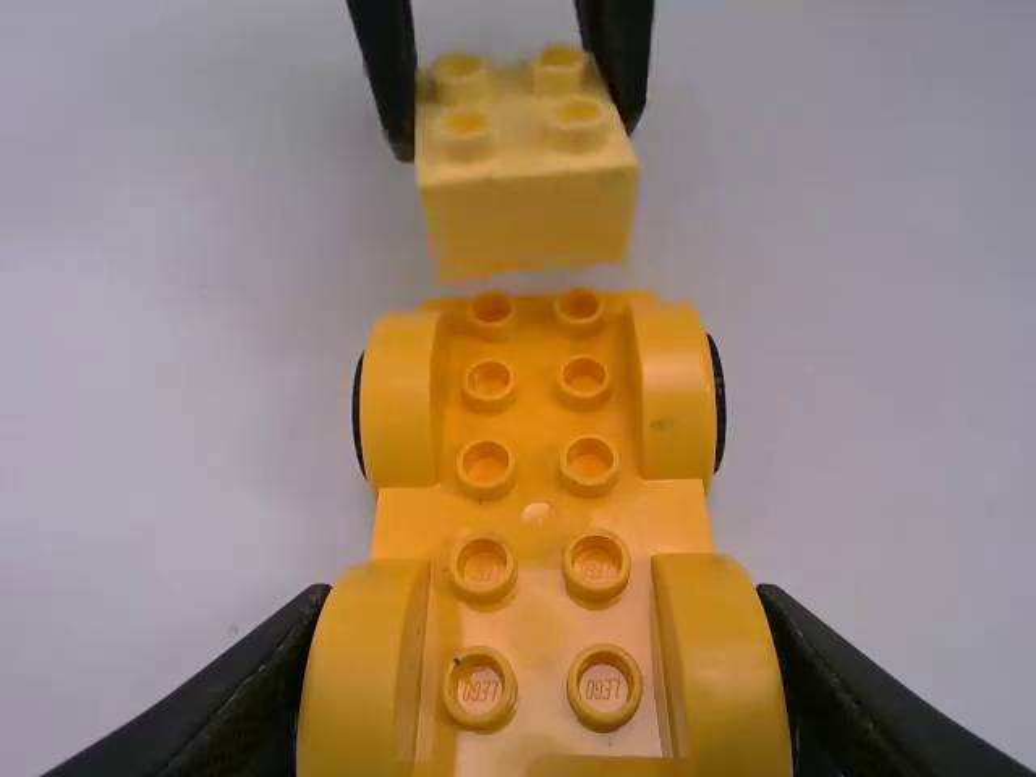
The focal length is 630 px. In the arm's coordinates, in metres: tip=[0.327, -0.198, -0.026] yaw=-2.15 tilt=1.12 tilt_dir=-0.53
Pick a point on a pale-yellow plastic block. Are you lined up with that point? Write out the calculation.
Pale-yellow plastic block: pixel (526, 161)
Going straight down, the gripper lands at: (535, 623)
Gap right in the image ≈ 0.005 m
Gap up in the image ≈ 0.051 m
Image right, in the arm's axes = (cos(yaw), sin(yaw)) = (cos(-2.15), sin(-2.15)) = (-0.547, -0.837)
Image up, in the arm's axes = (-sin(yaw), cos(yaw)) = (0.837, -0.547)
Move = gap right × image right + gap up × image up = 0.005 × (-0.547, -0.837) + 0.051 × (0.837, -0.547) = (0.040, -0.032) m
Goal = tip + move = (0.327, -0.198) + (0.040, -0.032) = (0.367, -0.230) m
Distance to move = √(0.040² + (-0.032)²) = 0.051 m
Lined up (within 0.02 m)? 0.051 ≥ 0.02, so no
